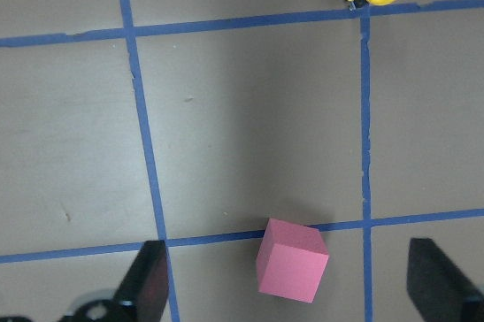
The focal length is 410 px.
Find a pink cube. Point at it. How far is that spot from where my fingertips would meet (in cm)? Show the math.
Where the fingertips would meet: at (287, 247), depth: about 15.9 cm
Pink cube: at (292, 258), depth: about 42.5 cm
Forward = object depth - fingertip depth = 42.5 - 15.9 = 26.6 cm
Right of the fingertips: about 2.4 cm
Down from the fingertips: about 7.6 cm
Straight-line distance = sqrt(forward^2 + right^2 + down^2) = sqrt(26.6^2 + 2.4^2 + 7.6^2) = 27.8 cm
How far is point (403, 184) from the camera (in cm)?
47.4
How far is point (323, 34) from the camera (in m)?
0.435
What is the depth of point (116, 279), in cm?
49.3
